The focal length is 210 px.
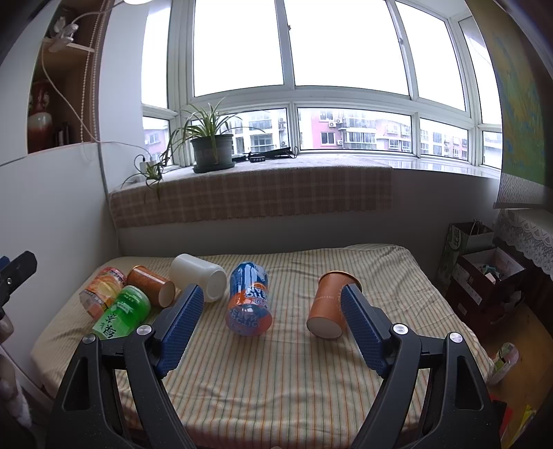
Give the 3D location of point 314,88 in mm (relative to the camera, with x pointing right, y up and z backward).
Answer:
(259, 871, -1089)

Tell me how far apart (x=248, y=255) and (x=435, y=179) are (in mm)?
619

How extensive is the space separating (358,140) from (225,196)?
1.048 meters

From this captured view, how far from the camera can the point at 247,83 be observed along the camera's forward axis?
1075 mm

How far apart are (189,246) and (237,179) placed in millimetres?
255

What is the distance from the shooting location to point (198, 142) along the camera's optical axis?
0.609 meters

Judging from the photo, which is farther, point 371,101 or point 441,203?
point 371,101

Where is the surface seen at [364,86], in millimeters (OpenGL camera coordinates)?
(604, 939, -1069)

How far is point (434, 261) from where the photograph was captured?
0.633 m

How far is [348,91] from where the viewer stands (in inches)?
41.21

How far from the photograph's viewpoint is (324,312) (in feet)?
0.811

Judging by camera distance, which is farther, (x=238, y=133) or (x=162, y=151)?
(x=238, y=133)

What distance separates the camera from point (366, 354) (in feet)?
0.238

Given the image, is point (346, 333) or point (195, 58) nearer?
point (346, 333)

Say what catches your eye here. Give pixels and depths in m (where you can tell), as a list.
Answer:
- potted plant [210, 147]: 0.615 m
- orange paper cup [327, 308]: 0.251 m
- striped bed [293, 372]: 0.217 m
- checked window ledge [252, 193]

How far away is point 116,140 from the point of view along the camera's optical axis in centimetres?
58.5

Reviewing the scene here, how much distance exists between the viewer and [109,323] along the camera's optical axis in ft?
0.733

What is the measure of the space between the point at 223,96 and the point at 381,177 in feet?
3.475
